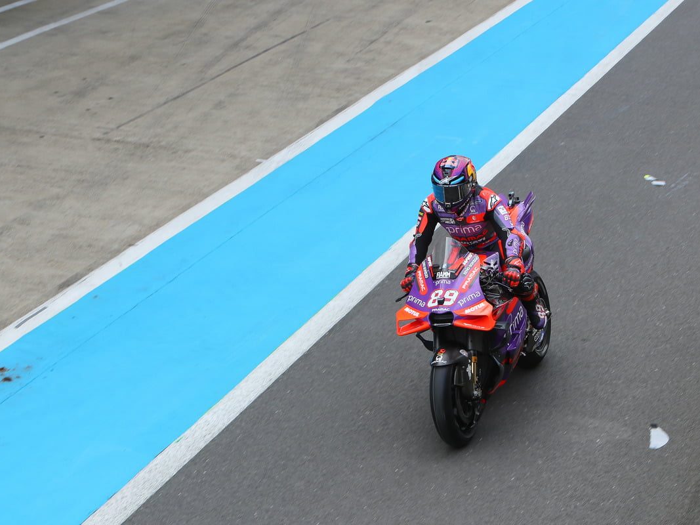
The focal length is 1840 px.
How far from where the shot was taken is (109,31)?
36059 mm

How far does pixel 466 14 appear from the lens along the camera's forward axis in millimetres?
35549

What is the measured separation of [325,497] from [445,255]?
204cm

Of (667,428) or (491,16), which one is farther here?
(491,16)

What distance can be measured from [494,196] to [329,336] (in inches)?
127

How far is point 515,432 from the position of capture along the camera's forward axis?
1374 centimetres

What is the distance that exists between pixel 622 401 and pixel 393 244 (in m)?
6.28

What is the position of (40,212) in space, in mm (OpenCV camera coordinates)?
(-3756, -601, 22347)

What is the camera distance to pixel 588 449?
43.2 feet

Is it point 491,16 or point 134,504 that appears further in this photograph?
point 491,16

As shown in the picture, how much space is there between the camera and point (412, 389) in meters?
15.1

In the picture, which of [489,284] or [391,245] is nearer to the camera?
[489,284]

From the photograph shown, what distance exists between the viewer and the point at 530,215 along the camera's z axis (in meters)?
15.1

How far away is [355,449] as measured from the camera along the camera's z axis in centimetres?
1374

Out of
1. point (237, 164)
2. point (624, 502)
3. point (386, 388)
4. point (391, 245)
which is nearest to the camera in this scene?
point (624, 502)

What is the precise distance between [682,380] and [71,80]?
18.4 metres

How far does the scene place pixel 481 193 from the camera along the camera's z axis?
14.1 meters

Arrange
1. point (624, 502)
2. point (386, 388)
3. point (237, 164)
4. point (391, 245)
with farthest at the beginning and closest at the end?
point (237, 164) > point (391, 245) > point (386, 388) > point (624, 502)

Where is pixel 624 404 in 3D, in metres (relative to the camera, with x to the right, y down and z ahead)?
(2.09, 1.08, 14.07)

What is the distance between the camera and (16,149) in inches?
1021

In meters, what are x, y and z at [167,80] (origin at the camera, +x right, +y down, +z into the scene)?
(-3.02, -3.02, 30.56)

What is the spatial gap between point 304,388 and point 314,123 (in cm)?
1184

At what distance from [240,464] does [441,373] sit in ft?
6.20
